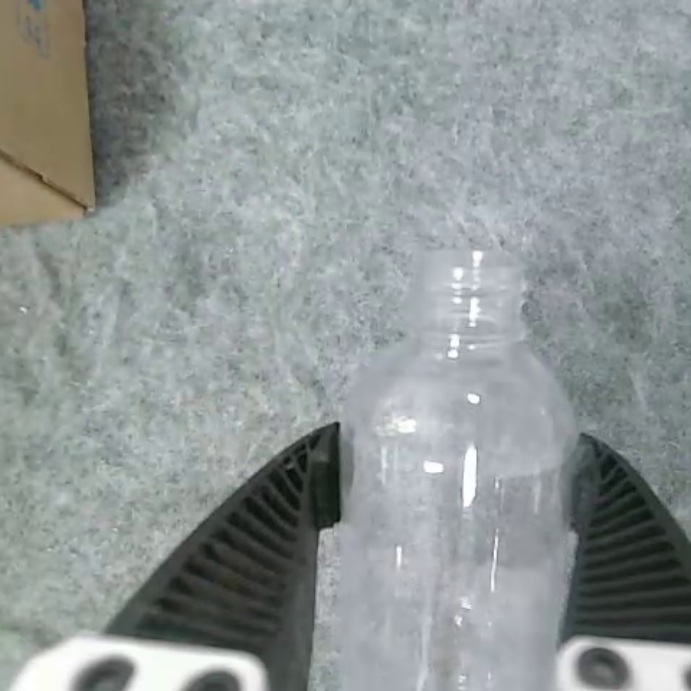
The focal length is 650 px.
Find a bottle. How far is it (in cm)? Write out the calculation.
Pixel: (458, 425)
Endpoints: (343, 468), (568, 474)
Span in the image = sqrt((568 - 343)^2 + (474 - 468)^2) = 225 px
True span ≈ 4.5 cm
Distance from the camera = focal length * true span / span in the image = 650 * 4.5 / 225 = 13.0 cm
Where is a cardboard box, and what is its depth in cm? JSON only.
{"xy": [29, 140], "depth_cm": 15.1}
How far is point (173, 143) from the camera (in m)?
0.185
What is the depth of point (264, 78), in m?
0.187
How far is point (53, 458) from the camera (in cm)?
17.6
